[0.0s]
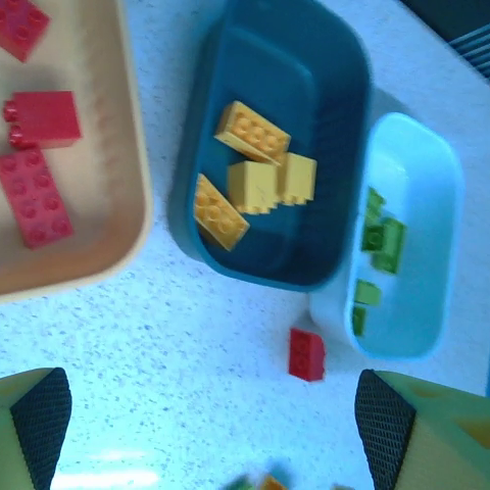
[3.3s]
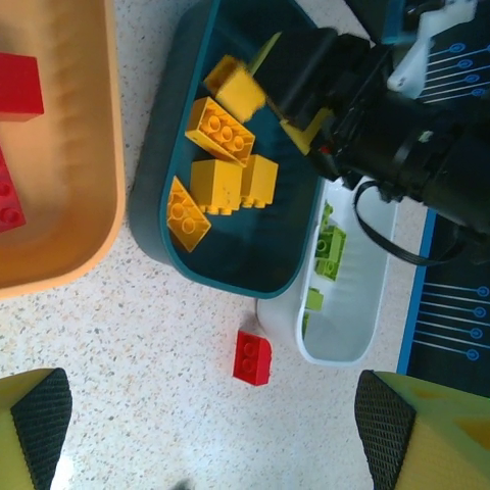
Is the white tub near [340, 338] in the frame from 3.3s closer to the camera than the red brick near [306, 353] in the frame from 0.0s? No
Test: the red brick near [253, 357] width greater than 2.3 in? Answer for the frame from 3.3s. No
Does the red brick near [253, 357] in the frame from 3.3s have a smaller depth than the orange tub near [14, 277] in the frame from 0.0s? No
